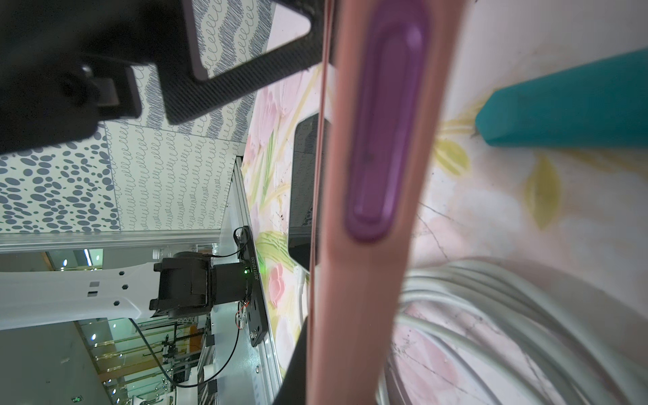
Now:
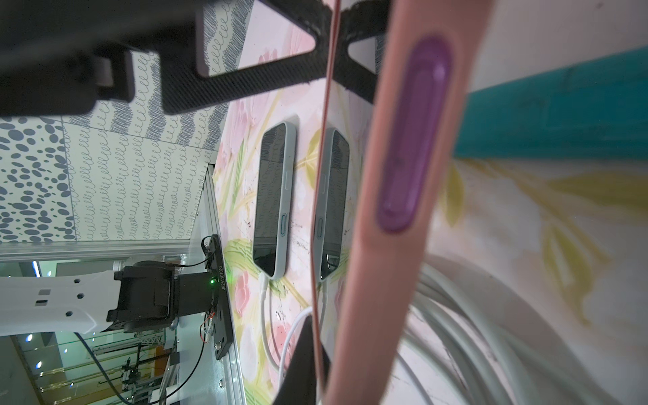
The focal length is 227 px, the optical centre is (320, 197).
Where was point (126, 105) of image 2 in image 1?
[159, 101]
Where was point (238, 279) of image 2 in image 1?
[271, 271]
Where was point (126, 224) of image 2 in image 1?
[162, 215]
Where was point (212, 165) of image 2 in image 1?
[240, 157]
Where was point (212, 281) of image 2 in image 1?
[245, 272]
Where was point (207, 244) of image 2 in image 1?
[238, 235]
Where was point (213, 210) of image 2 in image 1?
[243, 202]
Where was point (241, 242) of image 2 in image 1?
[274, 234]
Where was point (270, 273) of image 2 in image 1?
[306, 267]
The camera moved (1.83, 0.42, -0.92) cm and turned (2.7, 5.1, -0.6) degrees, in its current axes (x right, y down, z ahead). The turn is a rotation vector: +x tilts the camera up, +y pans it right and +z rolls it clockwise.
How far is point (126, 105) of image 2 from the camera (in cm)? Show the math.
In image 1: (159, 101)
Lens distortion: small
Corrected for the turn = (159, 101) rotated by (-2.7, -5.1, 0.6) degrees = (131, 105)
Shift in x = 131 - 126 = 5 px, too small to triangulate
Estimated depth ≈ 44.2 cm
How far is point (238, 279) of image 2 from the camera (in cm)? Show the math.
In image 1: (271, 271)
Lens distortion: small
Corrected for the turn = (271, 271) rotated by (-2.7, -5.1, 0.6) degrees = (247, 284)
Shift in x = 247 - 238 = 9 px, too small to triangulate
Estimated depth ≈ 34.2 cm
